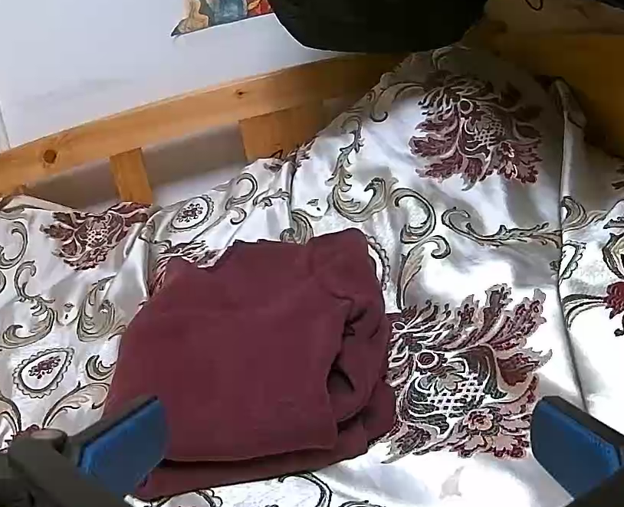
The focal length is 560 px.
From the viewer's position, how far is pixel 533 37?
61.9 centimetres

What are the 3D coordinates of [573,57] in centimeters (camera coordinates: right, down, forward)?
(28.3, -21.8, 55.1)

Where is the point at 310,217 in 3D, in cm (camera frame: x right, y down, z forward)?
(-0.2, -3.7, 59.7)

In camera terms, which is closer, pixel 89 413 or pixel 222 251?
pixel 89 413

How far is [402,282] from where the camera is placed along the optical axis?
488 mm

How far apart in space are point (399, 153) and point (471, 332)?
26.4cm

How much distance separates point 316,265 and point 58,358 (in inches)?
10.94

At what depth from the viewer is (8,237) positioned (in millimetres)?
699

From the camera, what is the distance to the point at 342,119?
2.337 feet

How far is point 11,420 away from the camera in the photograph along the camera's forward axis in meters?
0.45

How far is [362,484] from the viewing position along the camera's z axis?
308mm

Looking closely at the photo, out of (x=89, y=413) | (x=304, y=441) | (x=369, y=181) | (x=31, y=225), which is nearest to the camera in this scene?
(x=304, y=441)

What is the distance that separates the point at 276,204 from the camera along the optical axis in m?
0.62

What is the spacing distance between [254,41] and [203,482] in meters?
0.65

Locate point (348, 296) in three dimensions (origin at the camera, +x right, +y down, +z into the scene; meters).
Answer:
(0.026, 0.031, 0.408)

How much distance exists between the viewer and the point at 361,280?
42.4cm

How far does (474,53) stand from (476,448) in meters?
0.51

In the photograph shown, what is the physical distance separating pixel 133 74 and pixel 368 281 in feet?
1.83

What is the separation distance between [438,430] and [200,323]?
0.645 feet

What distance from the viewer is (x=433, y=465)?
11.71 inches

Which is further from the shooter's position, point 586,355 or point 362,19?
point 362,19

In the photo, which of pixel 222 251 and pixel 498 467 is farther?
pixel 222 251

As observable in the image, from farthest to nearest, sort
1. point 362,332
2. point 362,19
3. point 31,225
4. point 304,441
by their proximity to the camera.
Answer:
point 31,225, point 362,19, point 362,332, point 304,441
